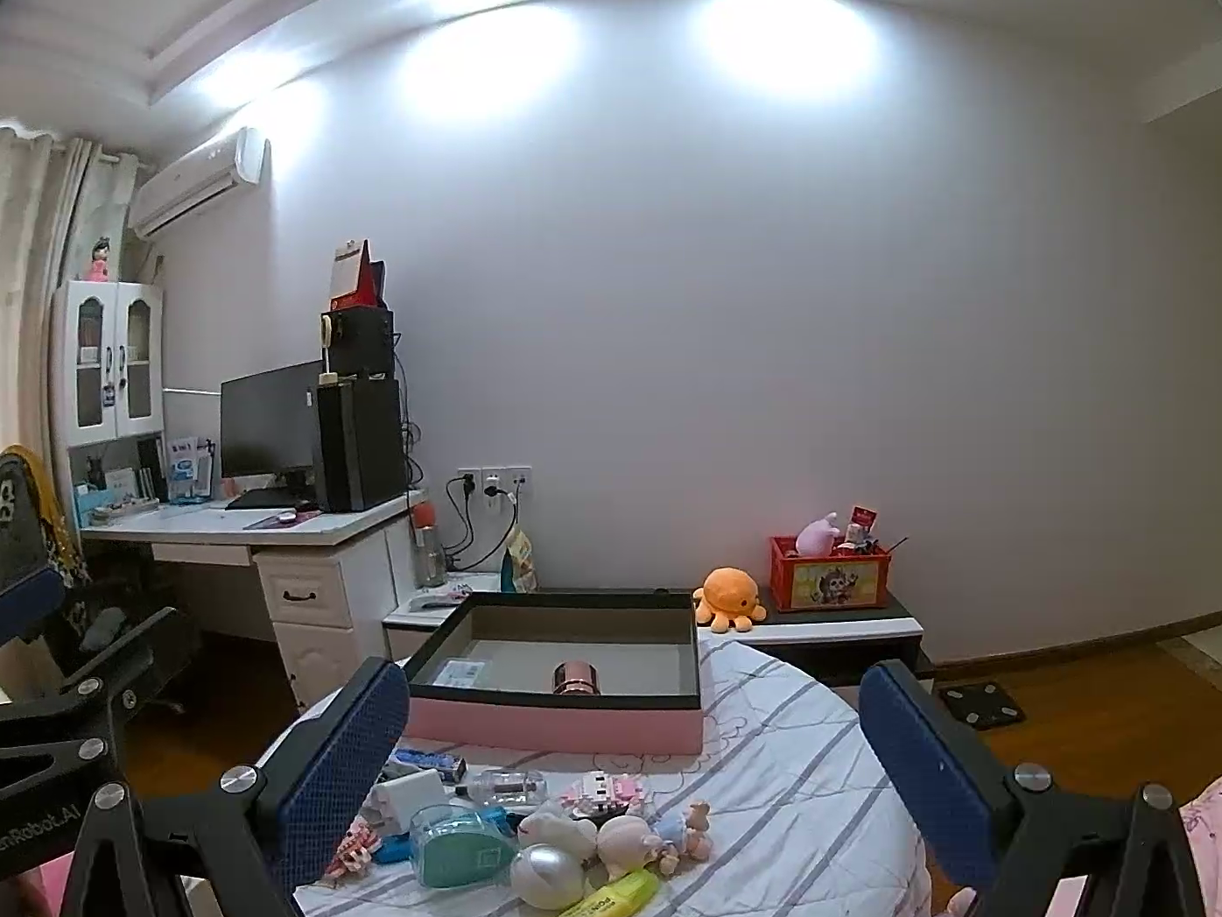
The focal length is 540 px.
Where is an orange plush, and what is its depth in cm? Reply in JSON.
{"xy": [726, 600], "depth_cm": 134.0}
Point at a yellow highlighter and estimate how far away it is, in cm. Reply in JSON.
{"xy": [619, 900], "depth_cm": 25.5}
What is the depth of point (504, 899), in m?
0.264
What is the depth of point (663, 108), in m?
1.353
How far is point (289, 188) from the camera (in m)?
1.487
